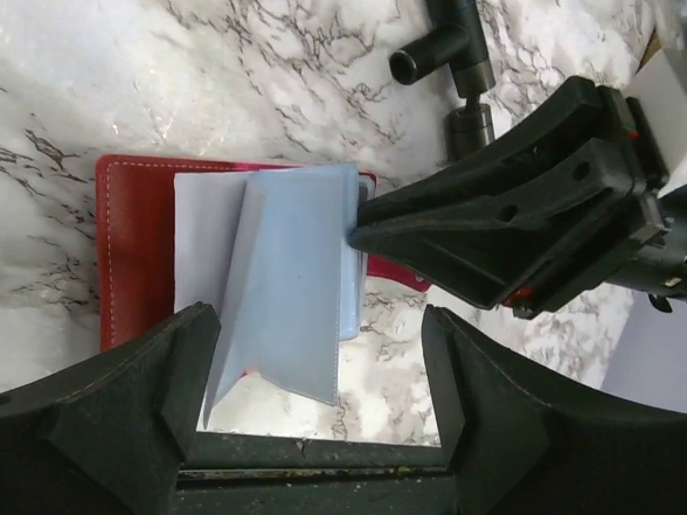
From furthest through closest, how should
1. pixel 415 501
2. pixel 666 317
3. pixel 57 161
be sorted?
pixel 666 317
pixel 415 501
pixel 57 161

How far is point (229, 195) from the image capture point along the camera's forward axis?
0.20 metres

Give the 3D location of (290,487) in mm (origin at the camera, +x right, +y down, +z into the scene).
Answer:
(-35, 150, 295)

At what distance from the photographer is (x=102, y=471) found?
0.08 m

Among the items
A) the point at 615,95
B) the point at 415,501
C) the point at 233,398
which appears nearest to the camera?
the point at 615,95

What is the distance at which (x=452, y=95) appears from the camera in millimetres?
305

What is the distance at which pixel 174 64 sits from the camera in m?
0.18

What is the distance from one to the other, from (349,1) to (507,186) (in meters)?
0.12

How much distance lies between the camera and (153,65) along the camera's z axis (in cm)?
17.7

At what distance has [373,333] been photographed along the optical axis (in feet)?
1.02

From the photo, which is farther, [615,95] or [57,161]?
[615,95]

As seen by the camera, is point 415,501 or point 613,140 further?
point 415,501

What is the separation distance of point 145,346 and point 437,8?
24.7 centimetres

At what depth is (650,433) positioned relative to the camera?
0.04 metres

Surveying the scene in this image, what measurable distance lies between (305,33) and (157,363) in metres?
0.18

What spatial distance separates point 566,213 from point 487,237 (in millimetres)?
40

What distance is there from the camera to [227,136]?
205mm

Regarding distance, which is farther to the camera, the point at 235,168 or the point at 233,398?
the point at 233,398

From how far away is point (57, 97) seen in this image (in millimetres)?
159

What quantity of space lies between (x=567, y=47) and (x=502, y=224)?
0.29 metres

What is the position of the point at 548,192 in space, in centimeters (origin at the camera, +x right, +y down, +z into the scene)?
(8.1, -2.6, 18.1)

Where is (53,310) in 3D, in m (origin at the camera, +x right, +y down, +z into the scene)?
(-0.113, 0.020, 0.174)

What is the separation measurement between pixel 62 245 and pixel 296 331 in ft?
0.33
